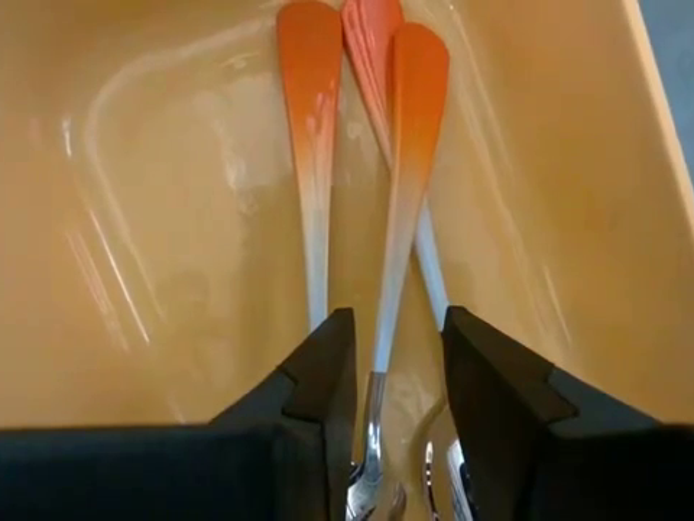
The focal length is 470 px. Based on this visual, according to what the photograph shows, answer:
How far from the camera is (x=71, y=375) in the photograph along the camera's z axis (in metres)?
0.125

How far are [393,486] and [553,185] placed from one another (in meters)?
0.093

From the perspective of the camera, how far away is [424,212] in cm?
13.0

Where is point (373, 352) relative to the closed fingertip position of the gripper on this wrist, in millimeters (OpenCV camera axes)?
(-4, 7, 20)

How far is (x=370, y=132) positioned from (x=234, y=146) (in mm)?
37

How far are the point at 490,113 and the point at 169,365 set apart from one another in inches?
4.41

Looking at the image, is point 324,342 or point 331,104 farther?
point 331,104

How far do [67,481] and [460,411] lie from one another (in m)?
0.072

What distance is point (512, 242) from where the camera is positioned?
0.445 feet

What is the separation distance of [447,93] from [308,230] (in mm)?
54

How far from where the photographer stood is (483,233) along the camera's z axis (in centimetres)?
13.5

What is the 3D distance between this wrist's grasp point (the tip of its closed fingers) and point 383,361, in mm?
22

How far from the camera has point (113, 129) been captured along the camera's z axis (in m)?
0.124

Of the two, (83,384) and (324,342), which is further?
(83,384)

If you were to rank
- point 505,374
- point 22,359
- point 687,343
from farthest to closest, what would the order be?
point 22,359
point 687,343
point 505,374

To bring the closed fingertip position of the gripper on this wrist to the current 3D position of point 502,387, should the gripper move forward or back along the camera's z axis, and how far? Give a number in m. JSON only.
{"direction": "back", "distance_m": 0.037}

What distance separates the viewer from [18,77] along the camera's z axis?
0.122 m

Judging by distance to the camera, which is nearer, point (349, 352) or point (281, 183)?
point (349, 352)

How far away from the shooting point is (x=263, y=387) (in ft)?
0.224

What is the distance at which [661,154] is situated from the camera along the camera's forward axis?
9.0 cm

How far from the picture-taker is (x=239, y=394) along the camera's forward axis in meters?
0.132

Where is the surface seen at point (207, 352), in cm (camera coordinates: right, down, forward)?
(-3.8, 2.5, 13.0)

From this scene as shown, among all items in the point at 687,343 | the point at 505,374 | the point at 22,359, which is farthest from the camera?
the point at 22,359

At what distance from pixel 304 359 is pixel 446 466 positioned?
7.8cm

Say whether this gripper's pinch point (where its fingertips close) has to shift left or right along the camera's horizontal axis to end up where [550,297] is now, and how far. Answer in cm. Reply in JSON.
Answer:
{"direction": "right", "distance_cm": 4.7}

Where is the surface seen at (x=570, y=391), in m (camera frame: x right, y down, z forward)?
(0.032, 0.019, 0.067)

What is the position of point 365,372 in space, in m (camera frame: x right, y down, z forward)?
(0.005, 0.031, 0.131)
